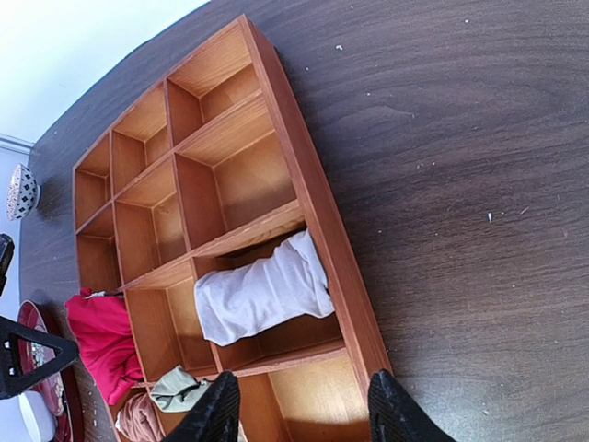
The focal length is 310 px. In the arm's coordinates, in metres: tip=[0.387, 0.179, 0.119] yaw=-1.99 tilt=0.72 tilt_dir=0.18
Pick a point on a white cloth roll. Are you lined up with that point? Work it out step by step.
White cloth roll: pixel (262, 295)
Spot straight below the gripper: (356, 347)
Gap right in the image ~ -0.052 m
Gap up in the image ~ 0.026 m
Image right, in the arm's axes = (cos(yaw), sin(yaw)) = (cos(-1.99), sin(-1.99)) = (-0.407, -0.913)
Image up, in the arm's axes = (-sin(yaw), cos(yaw)) = (0.913, -0.407)
Move = gap right * image right + gap up * image up = -0.052 * (-0.407, -0.913) + 0.026 * (0.913, -0.407) = (0.045, 0.037) m
New position = tip + move = (0.387, 0.179) + (0.045, 0.037) = (0.432, 0.216) m
Length of the move = sqrt(0.045**2 + 0.037**2) = 0.058 m
Lined up (within 0.02 m)? 0.058 >= 0.02, so no
